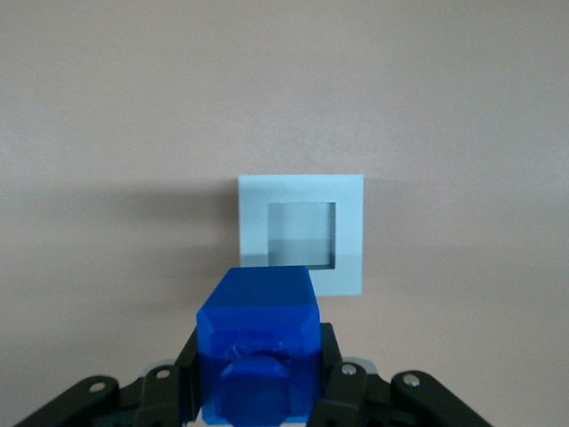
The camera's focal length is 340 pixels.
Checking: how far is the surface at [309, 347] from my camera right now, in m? Roughly 0.120 m from the viewpoint.
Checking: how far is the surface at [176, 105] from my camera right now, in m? Roughly 0.307 m from the viewpoint.
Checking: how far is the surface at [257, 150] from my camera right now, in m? Roughly 0.317 m from the viewpoint.
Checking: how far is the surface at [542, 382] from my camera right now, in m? Roughly 0.368 m from the viewpoint.
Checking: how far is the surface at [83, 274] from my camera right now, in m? Roughly 0.314 m from the viewpoint.
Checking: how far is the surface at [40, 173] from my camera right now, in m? Roughly 0.302 m from the viewpoint.
